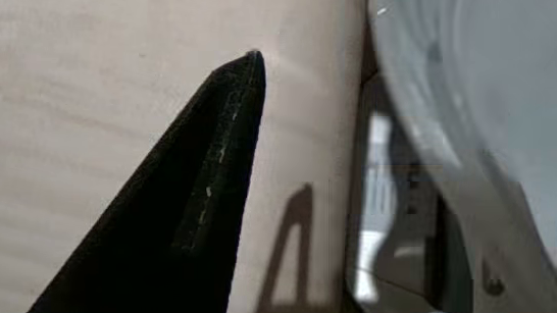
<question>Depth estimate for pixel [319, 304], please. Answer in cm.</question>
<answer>25.0 cm</answer>
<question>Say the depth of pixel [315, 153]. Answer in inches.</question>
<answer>10.1 in</answer>
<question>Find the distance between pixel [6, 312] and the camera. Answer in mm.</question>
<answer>247 mm</answer>
